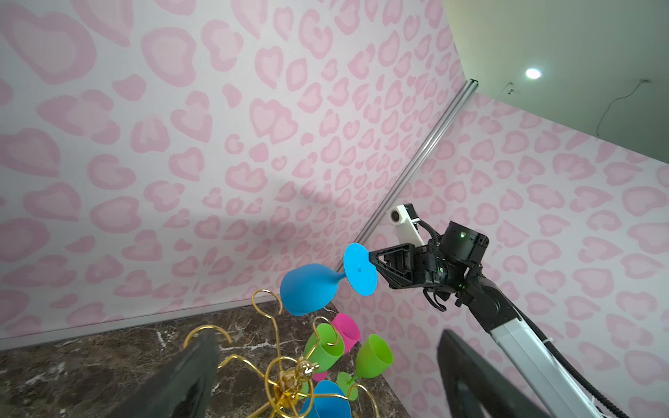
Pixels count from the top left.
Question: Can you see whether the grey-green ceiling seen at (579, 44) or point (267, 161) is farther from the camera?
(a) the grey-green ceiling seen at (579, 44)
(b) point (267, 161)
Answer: a

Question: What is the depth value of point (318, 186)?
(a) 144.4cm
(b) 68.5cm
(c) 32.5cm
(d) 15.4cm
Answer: b

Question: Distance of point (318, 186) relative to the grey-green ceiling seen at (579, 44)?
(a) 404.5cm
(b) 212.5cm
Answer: b

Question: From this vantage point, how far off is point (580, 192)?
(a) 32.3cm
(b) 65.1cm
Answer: b

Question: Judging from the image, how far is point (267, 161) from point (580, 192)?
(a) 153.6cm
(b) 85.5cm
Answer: b

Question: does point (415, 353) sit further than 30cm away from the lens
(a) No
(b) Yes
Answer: b

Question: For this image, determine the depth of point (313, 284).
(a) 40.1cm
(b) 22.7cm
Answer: a

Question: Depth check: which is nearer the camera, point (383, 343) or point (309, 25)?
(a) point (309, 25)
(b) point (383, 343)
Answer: a

